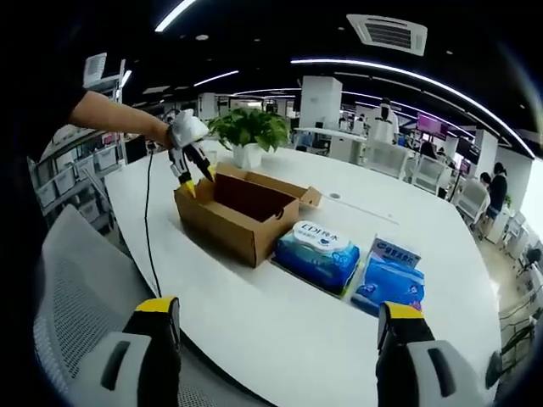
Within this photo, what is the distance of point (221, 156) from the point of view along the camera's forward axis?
105.6cm

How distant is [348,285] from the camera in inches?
11.86

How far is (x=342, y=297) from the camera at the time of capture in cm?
28.0

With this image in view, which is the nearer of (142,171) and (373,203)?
(373,203)

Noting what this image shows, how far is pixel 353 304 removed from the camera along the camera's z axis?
26.5 centimetres

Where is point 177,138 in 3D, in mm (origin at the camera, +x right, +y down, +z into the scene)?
(-215, -170, 306)

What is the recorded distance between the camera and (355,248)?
31.1 cm

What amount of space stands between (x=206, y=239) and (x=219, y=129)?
558mm

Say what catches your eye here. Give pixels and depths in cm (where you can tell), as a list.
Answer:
- ceiling vent (386, 32)
- leafy plant (248, 129): 69.2 cm
- box (241, 208): 49.7 cm

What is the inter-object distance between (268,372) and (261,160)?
0.959 metres

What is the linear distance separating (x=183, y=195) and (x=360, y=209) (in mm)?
525

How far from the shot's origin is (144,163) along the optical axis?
3.452 ft

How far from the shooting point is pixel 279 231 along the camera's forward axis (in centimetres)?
36.0

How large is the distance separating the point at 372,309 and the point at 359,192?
53.2cm

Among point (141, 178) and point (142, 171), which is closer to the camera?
point (141, 178)

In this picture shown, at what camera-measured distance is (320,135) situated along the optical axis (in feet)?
13.513

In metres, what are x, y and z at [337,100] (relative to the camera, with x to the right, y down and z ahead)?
(1.782, -3.668, 4.440)

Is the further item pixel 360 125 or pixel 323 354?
pixel 360 125
